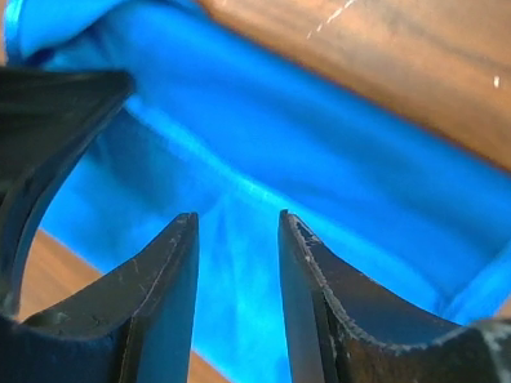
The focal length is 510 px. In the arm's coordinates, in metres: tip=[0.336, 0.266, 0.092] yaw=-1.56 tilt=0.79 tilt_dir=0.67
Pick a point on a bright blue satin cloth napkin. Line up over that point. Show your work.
Bright blue satin cloth napkin: pixel (229, 134)
Spot straight below the gripper: (324, 168)
Offset right in the picture ≈ -0.048 m
Offset up in the picture ≈ 0.008 m
Picture right, in the arm's axes = (cos(yaw), sin(yaw)) = (cos(-1.56), sin(-1.56)) = (0.011, -1.000)
Picture up, in the arm's axes = (-sin(yaw), cos(yaw)) = (1.000, 0.011)
Move = offset right * picture right + offset up * picture up = -0.048 * (0.011, -1.000) + 0.008 * (1.000, 0.011) = (0.007, 0.048) m
Goal = tip + move = (0.336, 0.266) + (0.007, 0.048) = (0.343, 0.314) m
Length of the move = sqrt(0.007^2 + 0.048^2) = 0.049 m
Lined up before moving (within 0.02 m)? 0.049 >= 0.02, so no
